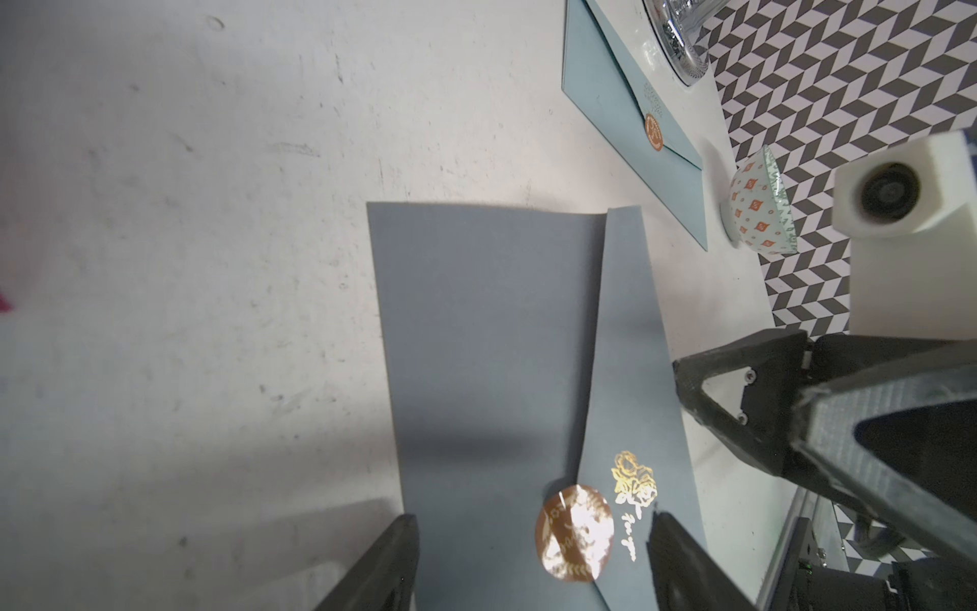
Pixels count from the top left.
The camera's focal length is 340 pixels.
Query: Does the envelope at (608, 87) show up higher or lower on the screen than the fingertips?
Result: Higher.
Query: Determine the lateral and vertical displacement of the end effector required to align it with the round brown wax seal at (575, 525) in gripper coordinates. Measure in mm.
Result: Right by 21 millimetres, down by 30 millimetres.
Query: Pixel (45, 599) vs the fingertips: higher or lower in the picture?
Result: Lower.
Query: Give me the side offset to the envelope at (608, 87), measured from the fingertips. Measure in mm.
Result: Right by 68 millimetres.
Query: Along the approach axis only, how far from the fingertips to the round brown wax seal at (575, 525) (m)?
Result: Approx. 0.020 metres.
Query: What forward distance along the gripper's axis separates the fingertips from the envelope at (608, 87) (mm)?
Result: Approx. 241 millimetres.
